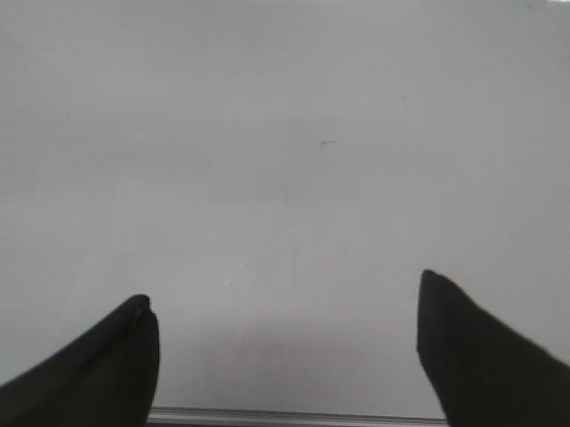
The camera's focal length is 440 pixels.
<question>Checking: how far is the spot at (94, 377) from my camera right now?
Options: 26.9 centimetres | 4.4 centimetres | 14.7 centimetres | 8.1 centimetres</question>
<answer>8.1 centimetres</answer>
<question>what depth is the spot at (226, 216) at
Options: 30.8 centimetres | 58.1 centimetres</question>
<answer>30.8 centimetres</answer>
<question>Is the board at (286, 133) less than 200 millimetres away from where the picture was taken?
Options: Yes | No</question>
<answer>No</answer>
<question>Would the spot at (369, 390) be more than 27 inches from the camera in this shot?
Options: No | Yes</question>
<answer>No</answer>
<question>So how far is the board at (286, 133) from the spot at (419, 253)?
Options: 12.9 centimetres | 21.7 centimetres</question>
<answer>12.9 centimetres</answer>
